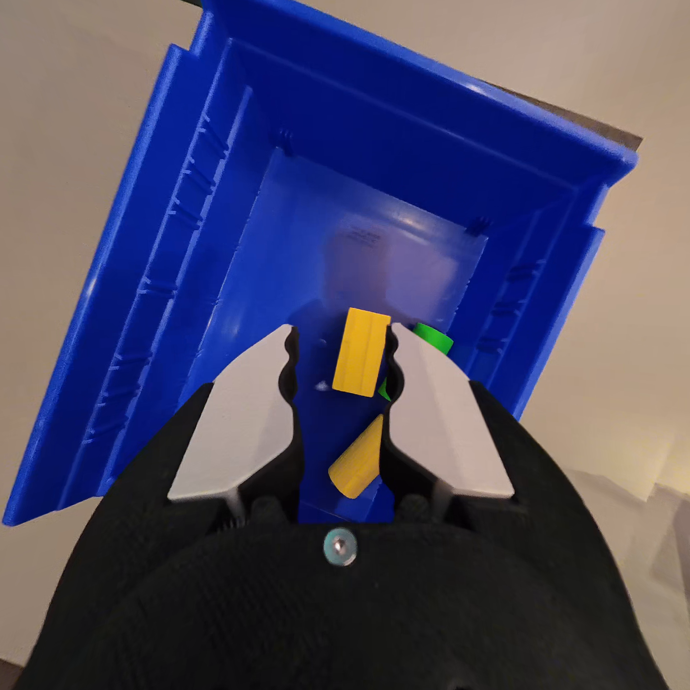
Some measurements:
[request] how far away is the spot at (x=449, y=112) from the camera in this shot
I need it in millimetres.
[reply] 143 millimetres
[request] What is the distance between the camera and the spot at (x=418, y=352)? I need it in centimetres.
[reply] 10.8 centimetres
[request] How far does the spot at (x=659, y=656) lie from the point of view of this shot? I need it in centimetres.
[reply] 28.8 centimetres
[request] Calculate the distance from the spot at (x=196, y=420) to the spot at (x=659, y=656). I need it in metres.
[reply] 0.503 metres
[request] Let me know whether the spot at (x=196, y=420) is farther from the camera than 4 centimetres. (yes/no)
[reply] yes
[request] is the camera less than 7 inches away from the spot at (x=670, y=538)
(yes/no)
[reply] no
